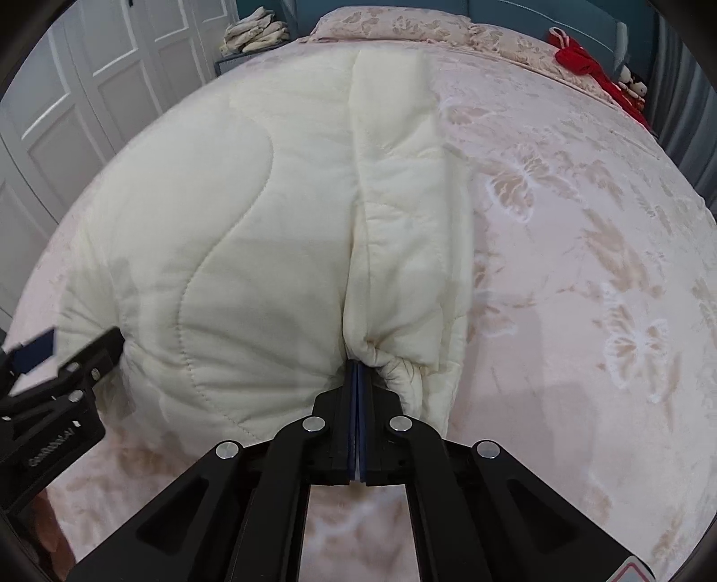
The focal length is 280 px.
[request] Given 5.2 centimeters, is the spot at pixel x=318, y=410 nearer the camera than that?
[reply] no
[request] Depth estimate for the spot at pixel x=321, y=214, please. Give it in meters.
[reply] around 0.102 meters
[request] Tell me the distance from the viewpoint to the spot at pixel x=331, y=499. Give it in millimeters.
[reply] around 112 millimeters
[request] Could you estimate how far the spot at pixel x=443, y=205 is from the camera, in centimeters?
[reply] around 11.0 centimeters
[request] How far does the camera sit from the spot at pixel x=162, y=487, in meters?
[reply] around 0.108 meters
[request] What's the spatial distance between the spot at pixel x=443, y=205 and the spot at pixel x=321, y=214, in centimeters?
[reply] around 5.1 centimeters
